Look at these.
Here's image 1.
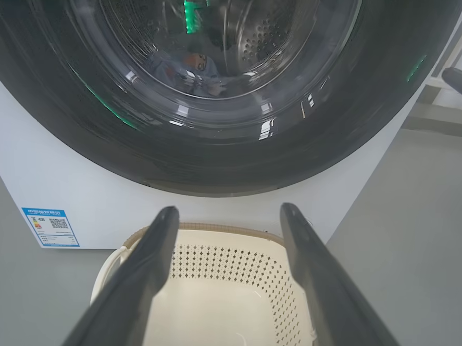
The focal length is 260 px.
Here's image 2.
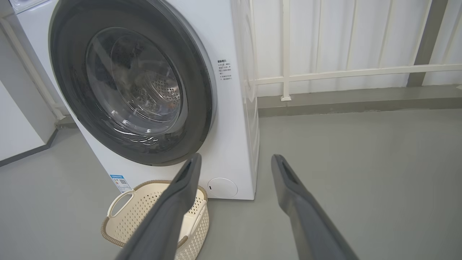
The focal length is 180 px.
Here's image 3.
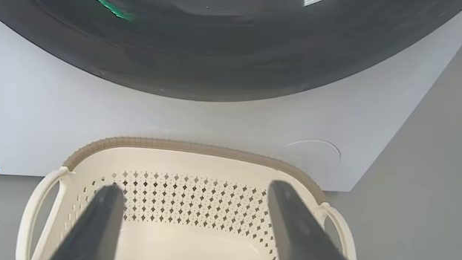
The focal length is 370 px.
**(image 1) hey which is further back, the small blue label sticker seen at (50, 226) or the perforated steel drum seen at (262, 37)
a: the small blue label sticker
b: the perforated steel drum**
a: the small blue label sticker

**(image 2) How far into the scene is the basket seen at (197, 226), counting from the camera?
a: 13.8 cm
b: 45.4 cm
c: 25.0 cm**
b: 45.4 cm

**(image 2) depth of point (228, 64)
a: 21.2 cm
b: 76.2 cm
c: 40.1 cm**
c: 40.1 cm

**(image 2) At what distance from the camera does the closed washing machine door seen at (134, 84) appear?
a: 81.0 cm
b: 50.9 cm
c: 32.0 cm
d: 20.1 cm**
b: 50.9 cm

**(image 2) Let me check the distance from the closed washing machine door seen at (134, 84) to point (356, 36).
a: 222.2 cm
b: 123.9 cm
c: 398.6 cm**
b: 123.9 cm

